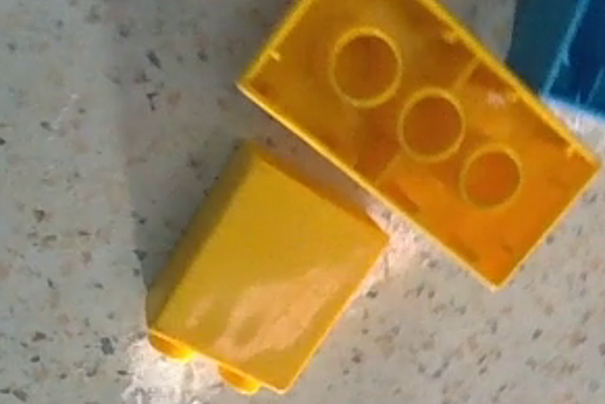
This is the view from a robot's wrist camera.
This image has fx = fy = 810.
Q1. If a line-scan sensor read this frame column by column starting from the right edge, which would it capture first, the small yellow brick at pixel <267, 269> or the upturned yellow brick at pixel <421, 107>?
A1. the upturned yellow brick

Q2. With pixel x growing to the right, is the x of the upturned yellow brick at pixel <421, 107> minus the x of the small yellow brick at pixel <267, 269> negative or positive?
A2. positive

